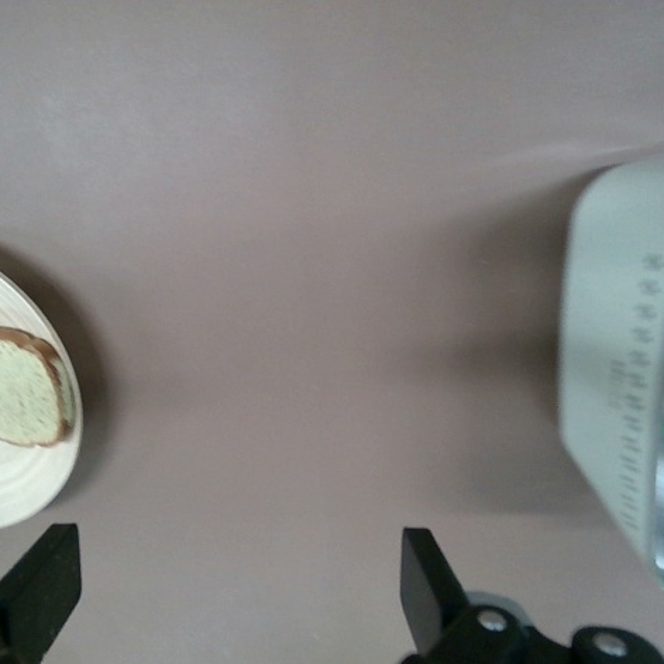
* **sideways alignment to the cream toaster at pixel 622,381:** 21.5 cm to the right
